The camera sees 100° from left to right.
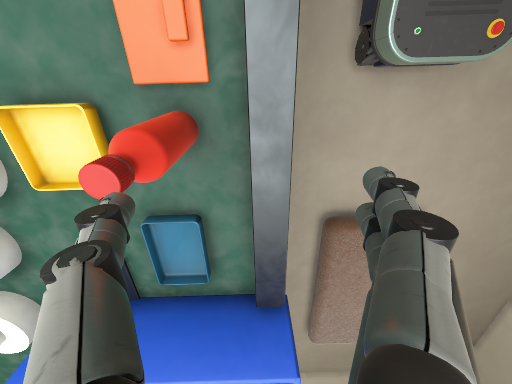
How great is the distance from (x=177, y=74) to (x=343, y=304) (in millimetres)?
1608

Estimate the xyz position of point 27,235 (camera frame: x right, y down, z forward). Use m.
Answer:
(-0.425, 0.081, 0.401)

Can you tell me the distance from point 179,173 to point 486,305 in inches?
96.44

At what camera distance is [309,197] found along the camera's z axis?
1.20 metres

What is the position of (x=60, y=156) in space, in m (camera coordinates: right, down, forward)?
(-0.298, -0.054, 0.329)

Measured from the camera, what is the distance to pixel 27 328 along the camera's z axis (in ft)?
1.51

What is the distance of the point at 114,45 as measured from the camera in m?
0.27

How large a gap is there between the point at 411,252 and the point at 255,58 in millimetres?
260

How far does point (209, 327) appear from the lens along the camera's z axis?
1.364 feet

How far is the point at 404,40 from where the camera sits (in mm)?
665

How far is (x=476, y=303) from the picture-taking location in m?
1.63

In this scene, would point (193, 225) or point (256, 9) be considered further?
point (193, 225)

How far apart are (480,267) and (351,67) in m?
1.62

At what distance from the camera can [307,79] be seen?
0.93 m

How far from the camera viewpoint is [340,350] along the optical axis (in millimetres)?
1894

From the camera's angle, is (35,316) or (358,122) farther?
(358,122)

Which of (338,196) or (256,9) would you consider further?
(338,196)

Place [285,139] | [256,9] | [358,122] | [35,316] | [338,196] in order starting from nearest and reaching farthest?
[256,9] → [285,139] → [35,316] → [358,122] → [338,196]

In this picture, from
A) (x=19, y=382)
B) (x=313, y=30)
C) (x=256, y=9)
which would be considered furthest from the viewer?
(x=313, y=30)

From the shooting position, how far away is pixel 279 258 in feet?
1.28

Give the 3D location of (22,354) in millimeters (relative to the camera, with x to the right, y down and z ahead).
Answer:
(-625, 435, 578)

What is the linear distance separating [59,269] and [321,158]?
111.6cm

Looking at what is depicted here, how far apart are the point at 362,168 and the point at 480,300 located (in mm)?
1544
